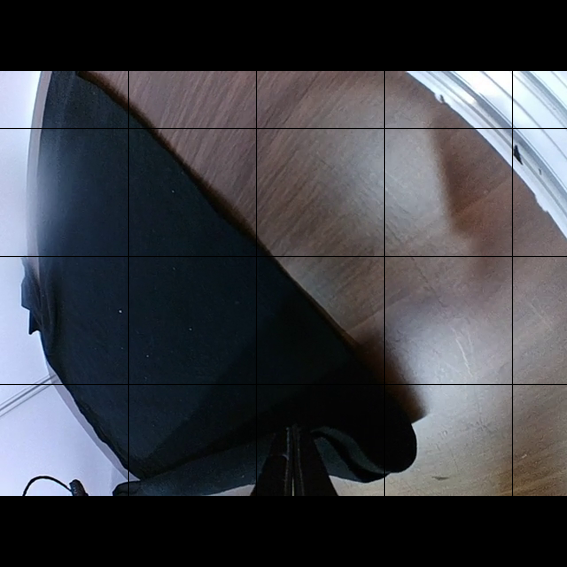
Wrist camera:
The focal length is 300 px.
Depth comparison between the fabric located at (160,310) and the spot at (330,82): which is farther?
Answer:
the fabric located at (160,310)
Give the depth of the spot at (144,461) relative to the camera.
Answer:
39.6 cm
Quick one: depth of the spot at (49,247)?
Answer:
30.1 cm
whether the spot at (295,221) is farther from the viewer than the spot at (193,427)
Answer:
no
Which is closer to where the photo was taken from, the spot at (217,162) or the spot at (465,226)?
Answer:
the spot at (465,226)
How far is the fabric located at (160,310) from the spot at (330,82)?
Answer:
18.0 cm
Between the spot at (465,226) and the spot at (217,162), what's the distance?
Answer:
11.5 cm
